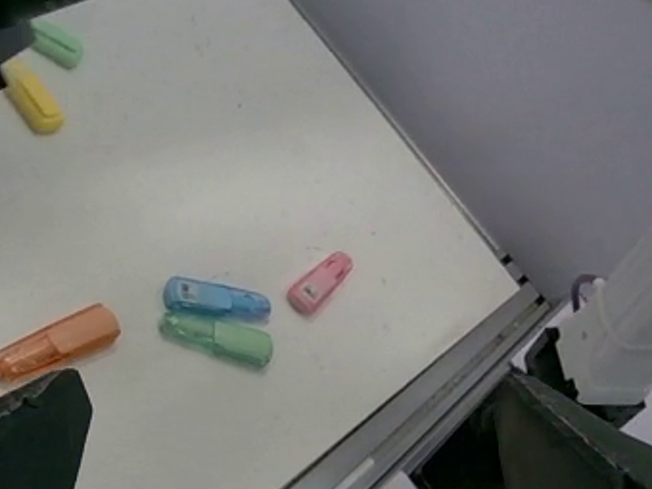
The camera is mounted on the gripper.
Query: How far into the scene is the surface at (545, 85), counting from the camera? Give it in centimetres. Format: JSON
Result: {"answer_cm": 81}
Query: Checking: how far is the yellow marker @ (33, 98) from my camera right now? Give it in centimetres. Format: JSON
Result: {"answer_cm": 56}
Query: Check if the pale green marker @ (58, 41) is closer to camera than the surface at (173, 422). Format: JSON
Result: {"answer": false}
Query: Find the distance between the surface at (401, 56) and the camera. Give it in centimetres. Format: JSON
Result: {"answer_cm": 90}
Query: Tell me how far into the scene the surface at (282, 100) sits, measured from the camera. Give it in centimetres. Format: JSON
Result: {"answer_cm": 76}
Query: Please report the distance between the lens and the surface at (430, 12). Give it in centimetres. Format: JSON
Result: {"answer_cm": 86}
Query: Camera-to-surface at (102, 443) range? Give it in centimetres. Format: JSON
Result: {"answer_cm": 45}
